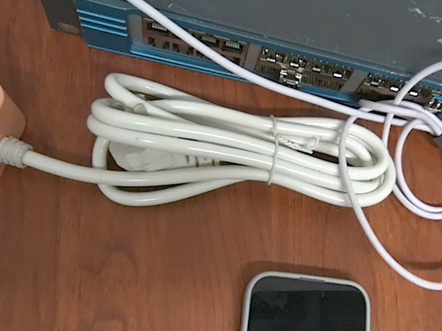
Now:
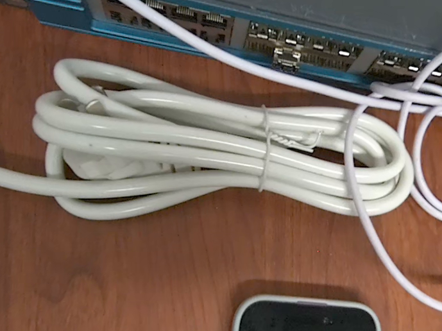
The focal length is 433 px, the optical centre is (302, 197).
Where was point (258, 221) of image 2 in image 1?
[265, 213]
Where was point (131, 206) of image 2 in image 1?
[161, 194]
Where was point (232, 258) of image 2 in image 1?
[243, 242]
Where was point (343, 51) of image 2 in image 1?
[337, 73]
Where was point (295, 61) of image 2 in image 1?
[297, 81]
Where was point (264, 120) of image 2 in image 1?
[273, 127]
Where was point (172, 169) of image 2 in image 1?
[196, 163]
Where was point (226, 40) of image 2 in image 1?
[241, 62]
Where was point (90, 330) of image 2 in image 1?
[124, 298]
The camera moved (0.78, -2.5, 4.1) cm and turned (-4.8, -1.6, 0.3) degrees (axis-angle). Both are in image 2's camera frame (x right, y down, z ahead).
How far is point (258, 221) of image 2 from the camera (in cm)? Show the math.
Same point in image 1: (265, 213)
Lens distortion: small
With the camera's turn undone = (265, 213) rotated by (4.8, 1.6, -0.3) degrees = (277, 177)
Parallax in y = 177 - 221 = -44 px
Pixels from centre = 177 - 197 = -20 px
Depth = (focal length * move down - pixels from centre * move ahead) / parallax = (433 * (-2.5) - (-20) * 4.1) / (-44) = (-1082.5 - (-82)) / (-44) = -1000.5 / (-44) = 22.7 cm
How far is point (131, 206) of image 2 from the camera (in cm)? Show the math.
Same point in image 1: (161, 194)
Lens distortion: small
With the camera's turn undone = (161, 194) rotated by (4.8, 1.6, -0.3) degrees = (174, 159)
Parallax in y = 159 - 206 = -47 px
Pixels from centre = 159 - 197 = -38 px
Depth = (focal length * move down - pixels from centre * move ahead) / parallax = (433 * (-2.5) - (-38) * 4.1) / (-47) = (-1082.5 - (-155.8)) / (-47) = -926.7 / (-47) = 19.7 cm
